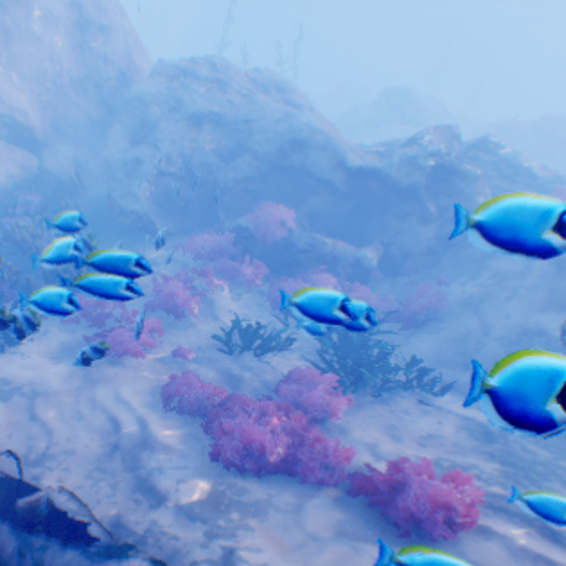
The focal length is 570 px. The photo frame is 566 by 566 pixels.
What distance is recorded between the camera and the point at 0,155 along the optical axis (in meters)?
18.0

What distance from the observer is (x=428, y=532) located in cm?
661

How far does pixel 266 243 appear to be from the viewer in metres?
15.8

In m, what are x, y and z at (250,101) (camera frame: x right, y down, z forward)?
(-1.23, -5.90, 19.99)

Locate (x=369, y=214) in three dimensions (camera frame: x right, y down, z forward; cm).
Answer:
(232, -184, 1742)

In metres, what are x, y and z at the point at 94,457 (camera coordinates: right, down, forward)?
(-2.99, 2.76, 8.50)

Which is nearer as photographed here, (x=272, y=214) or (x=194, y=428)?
(x=194, y=428)

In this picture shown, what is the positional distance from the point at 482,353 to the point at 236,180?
8.54 meters

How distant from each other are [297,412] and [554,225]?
20.0 feet

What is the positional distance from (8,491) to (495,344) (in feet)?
35.1

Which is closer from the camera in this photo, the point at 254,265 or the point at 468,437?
the point at 468,437

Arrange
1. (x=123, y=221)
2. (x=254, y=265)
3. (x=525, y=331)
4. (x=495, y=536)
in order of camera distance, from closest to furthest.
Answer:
(x=495, y=536) → (x=525, y=331) → (x=254, y=265) → (x=123, y=221)

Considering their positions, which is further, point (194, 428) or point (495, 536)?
point (194, 428)

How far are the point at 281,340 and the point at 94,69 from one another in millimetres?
13970

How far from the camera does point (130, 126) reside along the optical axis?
19.2m

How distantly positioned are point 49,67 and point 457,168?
1388 cm

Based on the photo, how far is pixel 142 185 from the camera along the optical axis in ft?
57.7

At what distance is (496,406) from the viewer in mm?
2957

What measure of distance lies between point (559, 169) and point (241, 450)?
30.0 metres

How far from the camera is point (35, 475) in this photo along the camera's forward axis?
7.90 meters

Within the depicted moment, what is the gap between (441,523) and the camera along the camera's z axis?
6731 mm

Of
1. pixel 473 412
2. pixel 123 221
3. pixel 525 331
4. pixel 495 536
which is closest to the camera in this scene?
pixel 495 536

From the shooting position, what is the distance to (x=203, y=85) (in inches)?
793
